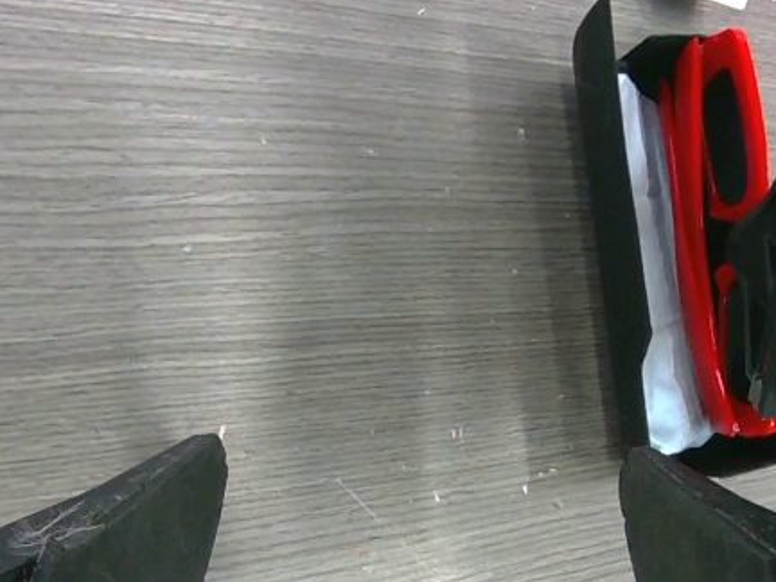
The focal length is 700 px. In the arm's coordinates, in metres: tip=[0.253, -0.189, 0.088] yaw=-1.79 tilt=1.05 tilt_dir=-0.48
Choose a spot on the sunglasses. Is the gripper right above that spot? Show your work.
Sunglasses: at (687, 214)
Spot straight below the gripper: (319, 457)
Error right in the image ≈ 0.124 m
Error up in the image ≈ 0.088 m
Image right, in the arm's axes = (cos(yaw), sin(yaw)) = (cos(-1.79), sin(-1.79)) = (-0.217, -0.976)
Image up, in the arm's axes = (-sin(yaw), cos(yaw)) = (0.976, -0.217)
Move = error right × image right + error up × image up = 0.124 × (-0.217, -0.976) + 0.088 × (0.976, -0.217) = (0.059, -0.140) m
Target = tip + move = (0.253, -0.189) + (0.059, -0.140) = (0.312, -0.329) m
Length of the move = √(0.059² + (-0.140)²) = 0.152 m
Lined up (within 0.02 m)? 0.152 ≥ 0.02, so no
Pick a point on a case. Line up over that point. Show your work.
Case: at (609, 250)
Spot straight below the gripper: (319, 457)
Error right in the image ≈ 0.097 m
Error up in the image ≈ 0.074 m
Image right, in the arm's axes = (cos(yaw), sin(yaw)) = (cos(-1.79), sin(-1.79)) = (-0.217, -0.976)
Image up, in the arm's axes = (-sin(yaw), cos(yaw)) = (0.976, -0.217)
Move = error right × image right + error up × image up = 0.097 × (-0.217, -0.976) + 0.074 × (0.976, -0.217) = (0.051, -0.111) m
Target = tip + move = (0.253, -0.189) + (0.051, -0.111) = (0.304, -0.300) m
Length of the move = √(0.051² + (-0.111)²) = 0.122 m
Lined up before moving (within 0.02 m)? 0.122 ≥ 0.02, so no
